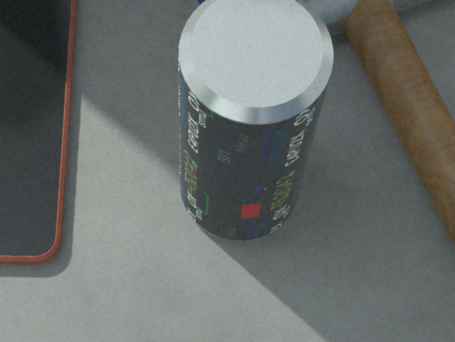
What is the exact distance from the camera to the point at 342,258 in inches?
19.60

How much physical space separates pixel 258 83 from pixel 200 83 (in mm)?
19

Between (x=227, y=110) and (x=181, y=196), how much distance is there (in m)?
0.127

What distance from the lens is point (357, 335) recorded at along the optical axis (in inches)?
19.11

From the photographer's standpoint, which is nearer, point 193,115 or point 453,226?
point 193,115

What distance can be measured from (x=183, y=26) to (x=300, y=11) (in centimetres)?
15.5

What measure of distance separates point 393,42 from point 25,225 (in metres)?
0.182

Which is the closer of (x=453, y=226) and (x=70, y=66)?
(x=453, y=226)

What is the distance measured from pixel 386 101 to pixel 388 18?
0.125 ft

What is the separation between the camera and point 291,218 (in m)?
0.504

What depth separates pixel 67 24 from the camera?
526mm

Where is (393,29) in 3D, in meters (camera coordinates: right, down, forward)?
(0.075, -0.064, 0.512)

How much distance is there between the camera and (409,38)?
20.36 inches

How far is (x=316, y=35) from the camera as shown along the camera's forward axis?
0.386 meters

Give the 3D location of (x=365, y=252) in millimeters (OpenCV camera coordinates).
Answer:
(61, 36, 499)

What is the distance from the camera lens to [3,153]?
1.646ft

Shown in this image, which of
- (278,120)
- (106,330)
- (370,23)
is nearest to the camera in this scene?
(278,120)

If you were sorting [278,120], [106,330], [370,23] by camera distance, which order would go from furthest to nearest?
[370,23], [106,330], [278,120]

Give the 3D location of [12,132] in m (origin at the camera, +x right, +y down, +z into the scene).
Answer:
(-0.096, -0.017, 0.506)

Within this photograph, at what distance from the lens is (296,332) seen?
0.485m

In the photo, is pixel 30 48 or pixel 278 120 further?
pixel 30 48

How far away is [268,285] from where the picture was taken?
0.492m

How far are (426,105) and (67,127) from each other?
0.160m
